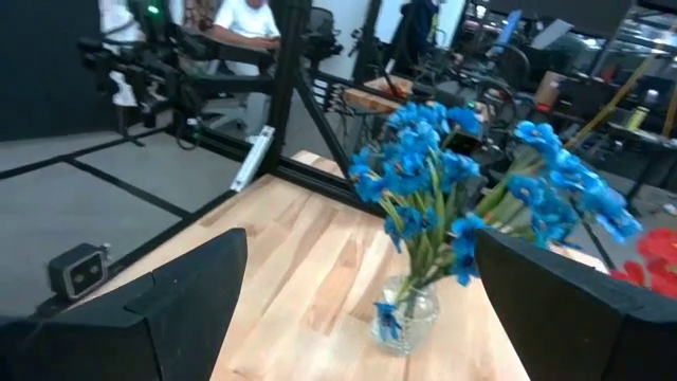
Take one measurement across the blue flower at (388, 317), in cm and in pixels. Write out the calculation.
Real size ≈ 2.4 cm
Edges: (386, 303), (392, 337)
Apparent size = √((392 - 386)² + (337 - 303)²) = 35 px
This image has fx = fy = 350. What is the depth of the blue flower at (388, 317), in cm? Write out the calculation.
Distance from the camera = focal length · real size / apparent size = 350 · 2.4 / 35 = 24.0 cm
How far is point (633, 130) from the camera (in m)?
3.58
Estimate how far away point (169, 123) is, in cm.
80.9
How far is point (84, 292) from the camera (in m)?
0.39
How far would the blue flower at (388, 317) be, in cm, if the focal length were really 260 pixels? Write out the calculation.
Distance from the camera = focal length · real size / apparent size = 260 · 2.4 / 35 = 17.8 cm
